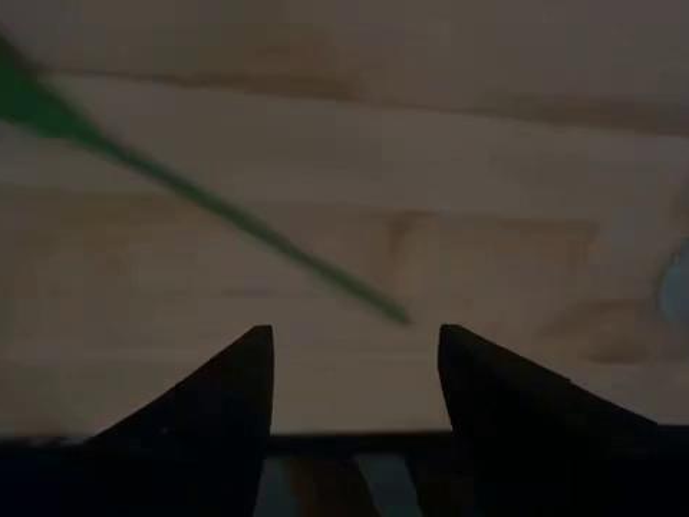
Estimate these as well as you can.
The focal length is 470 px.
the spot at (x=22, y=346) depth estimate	23 centimeters
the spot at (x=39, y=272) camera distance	21 centimeters
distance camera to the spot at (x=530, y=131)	22 centimeters
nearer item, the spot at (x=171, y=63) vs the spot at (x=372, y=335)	the spot at (x=171, y=63)
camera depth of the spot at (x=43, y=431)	25 centimeters
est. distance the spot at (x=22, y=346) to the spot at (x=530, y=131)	27 centimeters
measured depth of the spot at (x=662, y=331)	30 centimeters
